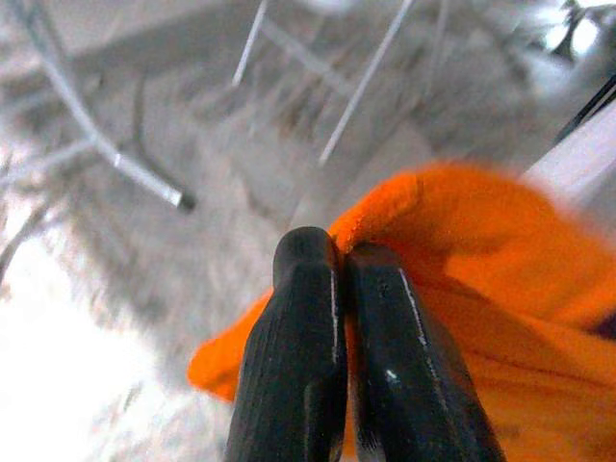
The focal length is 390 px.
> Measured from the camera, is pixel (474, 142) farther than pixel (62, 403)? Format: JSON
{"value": true}
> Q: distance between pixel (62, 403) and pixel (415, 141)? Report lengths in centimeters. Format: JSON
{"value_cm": 96.3}
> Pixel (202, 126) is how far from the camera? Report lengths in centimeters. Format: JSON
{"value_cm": 102.7}
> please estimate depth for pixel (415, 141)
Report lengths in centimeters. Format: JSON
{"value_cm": 103.1}
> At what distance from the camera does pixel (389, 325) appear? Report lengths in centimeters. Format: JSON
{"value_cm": 6.2}
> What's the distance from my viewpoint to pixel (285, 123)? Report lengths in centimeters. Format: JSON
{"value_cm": 104.8}
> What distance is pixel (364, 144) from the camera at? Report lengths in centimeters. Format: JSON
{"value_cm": 101.9}
